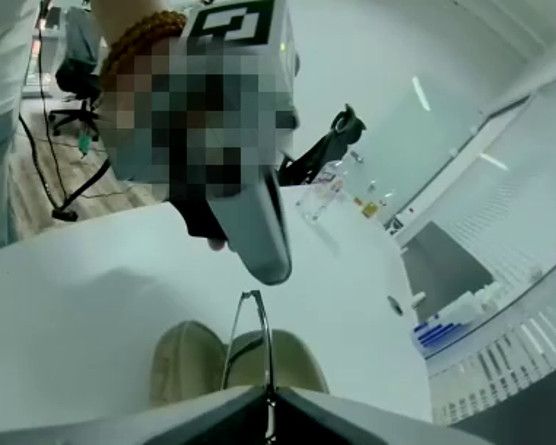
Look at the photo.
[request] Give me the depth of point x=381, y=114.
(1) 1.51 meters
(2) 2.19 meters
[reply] (2) 2.19 meters
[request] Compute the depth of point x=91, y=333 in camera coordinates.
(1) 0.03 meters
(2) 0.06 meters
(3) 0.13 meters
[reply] (3) 0.13 meters
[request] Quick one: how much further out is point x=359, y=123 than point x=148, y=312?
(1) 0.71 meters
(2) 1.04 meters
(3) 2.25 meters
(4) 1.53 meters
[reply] (2) 1.04 meters
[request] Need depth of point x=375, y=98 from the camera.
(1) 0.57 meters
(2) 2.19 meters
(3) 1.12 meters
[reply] (2) 2.19 meters
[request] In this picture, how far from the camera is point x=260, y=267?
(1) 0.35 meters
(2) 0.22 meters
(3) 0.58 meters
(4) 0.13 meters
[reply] (4) 0.13 meters
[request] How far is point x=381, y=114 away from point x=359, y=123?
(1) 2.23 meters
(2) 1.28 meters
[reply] (2) 1.28 meters
